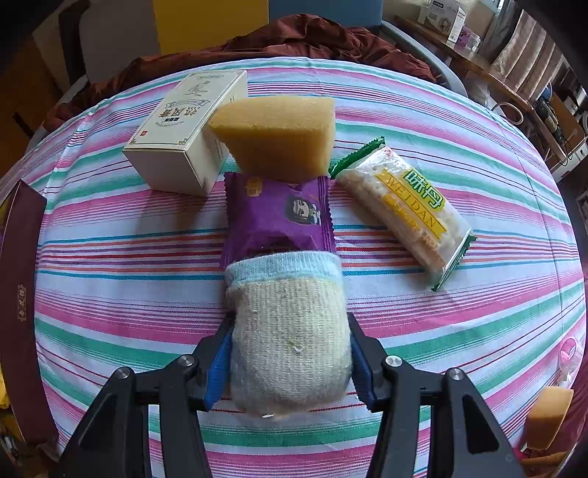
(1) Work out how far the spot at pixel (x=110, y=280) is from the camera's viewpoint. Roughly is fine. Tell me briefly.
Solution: Around 123 millimeters.
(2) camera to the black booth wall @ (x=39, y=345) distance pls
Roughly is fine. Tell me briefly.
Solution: This photo doesn't show any black booth wall.
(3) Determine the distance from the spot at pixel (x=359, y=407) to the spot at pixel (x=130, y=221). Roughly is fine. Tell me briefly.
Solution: That's roughly 198 millimeters.
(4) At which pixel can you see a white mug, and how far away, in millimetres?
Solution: This image doesn't seem to have a white mug in it.
